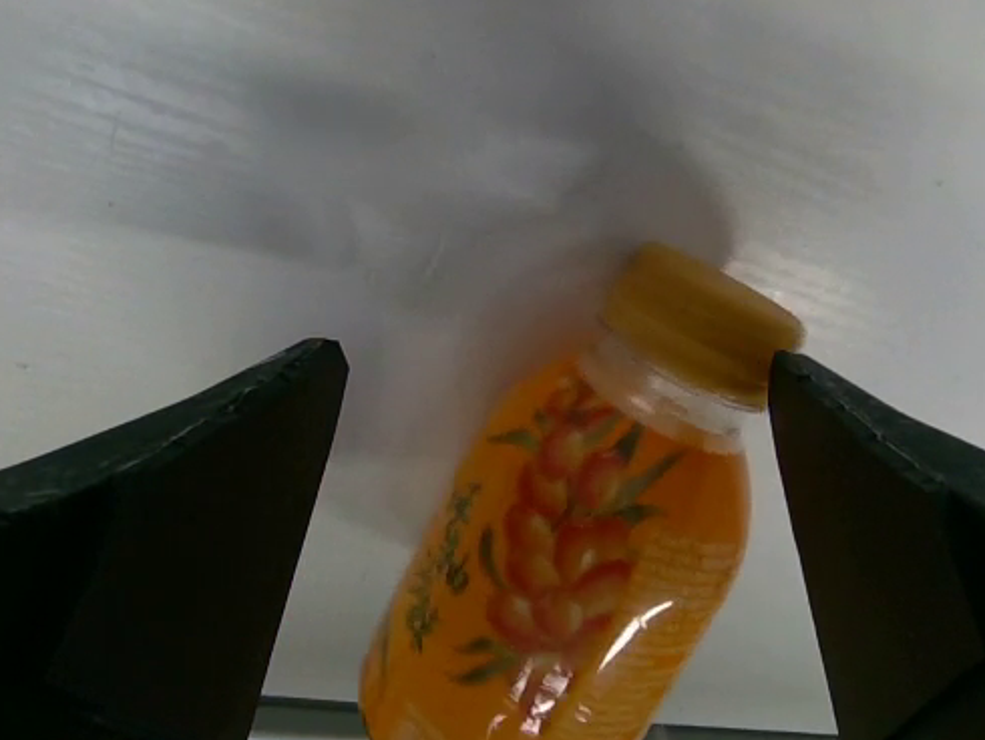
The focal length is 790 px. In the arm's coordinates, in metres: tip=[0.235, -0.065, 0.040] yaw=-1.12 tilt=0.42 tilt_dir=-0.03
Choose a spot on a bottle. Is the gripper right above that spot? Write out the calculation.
Bottle: pixel (571, 570)
Going straight down, the gripper lands at: (527, 282)
Error right in the picture: about 0.001 m
Error up in the picture: about -0.033 m
Picture right, in the arm's axes = (cos(yaw), sin(yaw)) = (cos(-1.12), sin(-1.12)) = (0.436, -0.900)
Picture up, in the arm's axes = (-sin(yaw), cos(yaw)) = (0.900, 0.436)
Move = error right * picture right + error up * picture up = 0.001 * (0.436, -0.900) + (-0.033) * (0.900, 0.436) = (-0.029, -0.015) m
New position = tip + move = (0.235, -0.065) + (-0.029, -0.015) = (0.206, -0.080) m
Distance to move = sqrt((-0.029)^2 + (-0.015)^2) = 0.033 m
Lined up (within 0.02 m)? 0.033 >= 0.02, so no
